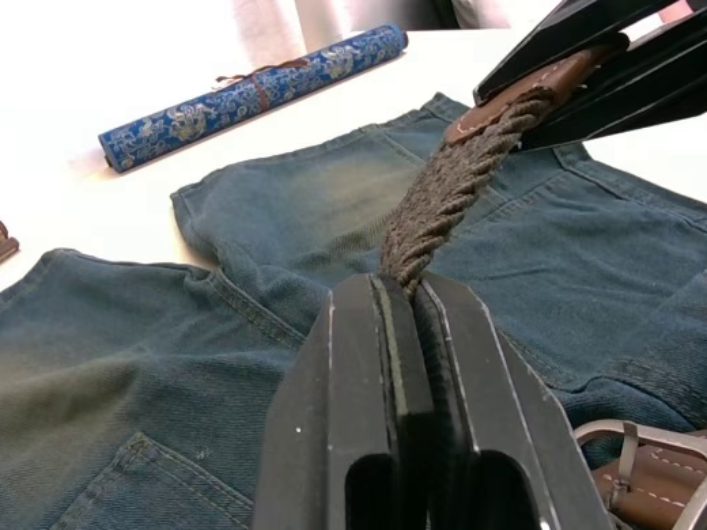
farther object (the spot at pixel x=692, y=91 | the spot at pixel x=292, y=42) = the spot at pixel x=292, y=42
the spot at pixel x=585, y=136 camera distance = 12.3 centimetres
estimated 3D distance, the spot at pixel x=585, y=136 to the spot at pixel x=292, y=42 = 72.2 centimetres
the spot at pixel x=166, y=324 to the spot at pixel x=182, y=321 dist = 1.1 centimetres
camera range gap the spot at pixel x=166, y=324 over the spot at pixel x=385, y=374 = 24.9 centimetres
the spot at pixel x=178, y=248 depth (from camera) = 39.9 centimetres
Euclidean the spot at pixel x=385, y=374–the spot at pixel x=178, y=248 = 36.1 centimetres
